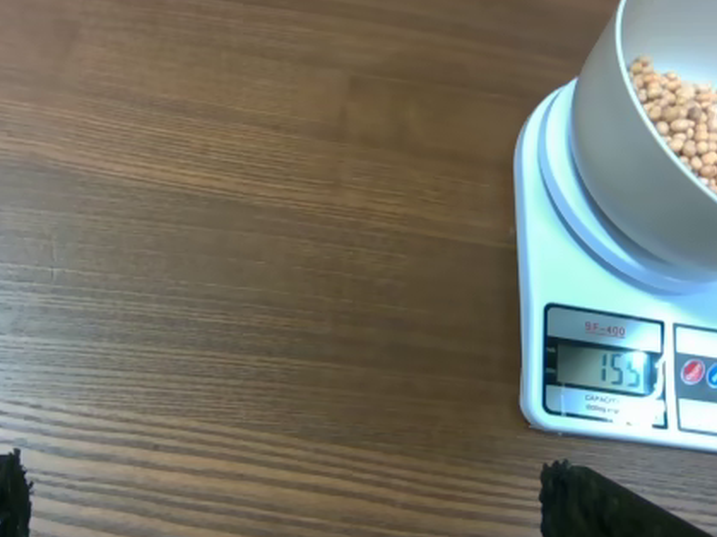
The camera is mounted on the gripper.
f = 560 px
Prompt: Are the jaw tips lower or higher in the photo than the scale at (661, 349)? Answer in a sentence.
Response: The jaw tips are lower in the photo.

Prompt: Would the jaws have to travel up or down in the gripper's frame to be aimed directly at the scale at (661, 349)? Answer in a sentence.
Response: Move the gripper down.

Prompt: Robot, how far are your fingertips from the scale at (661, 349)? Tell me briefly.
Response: 26 cm away.

